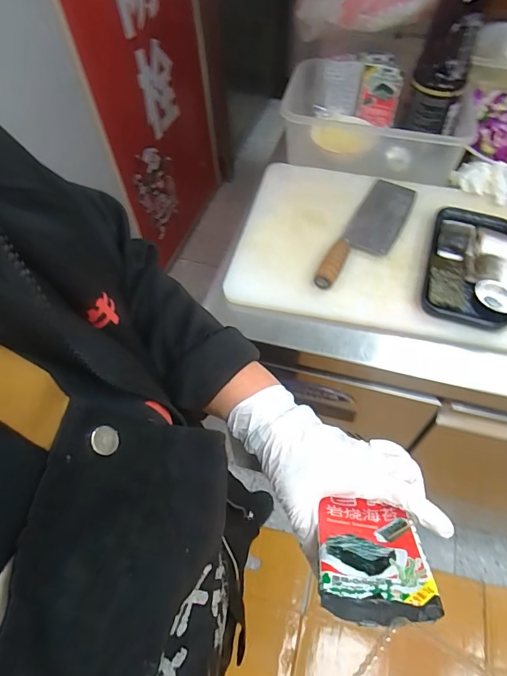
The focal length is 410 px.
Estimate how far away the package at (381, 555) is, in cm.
27.3
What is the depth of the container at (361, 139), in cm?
78.3
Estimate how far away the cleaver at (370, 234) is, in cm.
67.8
